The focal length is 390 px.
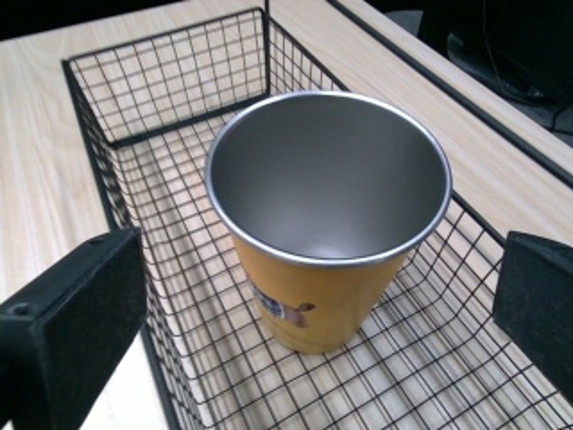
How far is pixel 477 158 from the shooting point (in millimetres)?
303

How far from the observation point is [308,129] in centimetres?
17.6

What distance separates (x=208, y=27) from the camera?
432 millimetres

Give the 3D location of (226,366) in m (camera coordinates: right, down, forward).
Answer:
(-0.032, 0.080, 0.206)

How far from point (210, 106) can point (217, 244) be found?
0.483 feet

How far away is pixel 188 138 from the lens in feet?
1.039

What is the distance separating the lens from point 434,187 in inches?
5.60

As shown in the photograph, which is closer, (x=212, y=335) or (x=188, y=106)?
(x=212, y=335)

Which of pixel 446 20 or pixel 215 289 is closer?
pixel 215 289

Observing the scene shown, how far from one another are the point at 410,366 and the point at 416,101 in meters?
0.235

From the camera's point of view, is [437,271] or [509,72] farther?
[509,72]

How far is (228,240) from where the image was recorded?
0.255 meters

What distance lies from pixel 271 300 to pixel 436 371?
4.28 inches

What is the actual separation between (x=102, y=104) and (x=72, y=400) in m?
0.339

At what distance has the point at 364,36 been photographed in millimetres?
418

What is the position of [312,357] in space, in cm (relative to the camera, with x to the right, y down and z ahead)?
(1.4, 7.6, 20.9)

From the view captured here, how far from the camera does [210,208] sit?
0.890 ft
